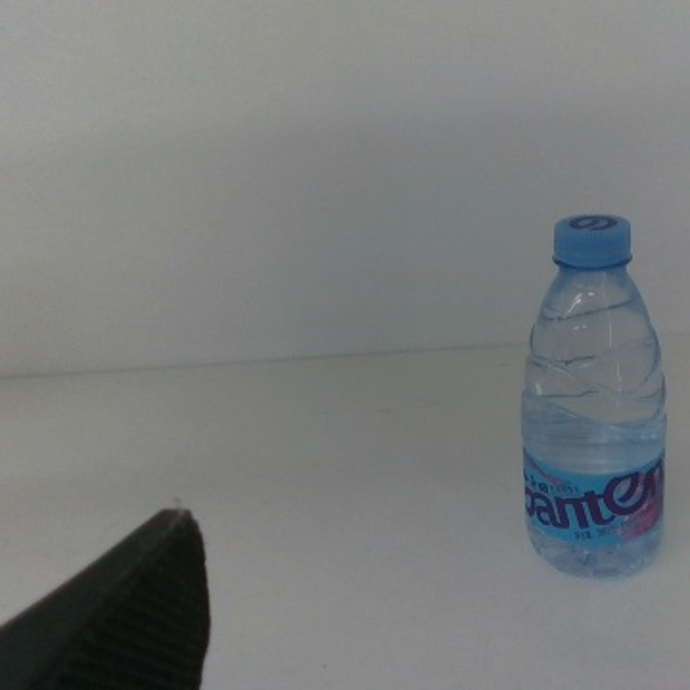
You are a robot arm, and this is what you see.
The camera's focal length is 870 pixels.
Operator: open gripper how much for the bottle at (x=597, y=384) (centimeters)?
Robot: 6.2 centimeters
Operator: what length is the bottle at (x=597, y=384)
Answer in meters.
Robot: 0.167 meters
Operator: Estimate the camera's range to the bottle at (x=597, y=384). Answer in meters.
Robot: 0.368 meters
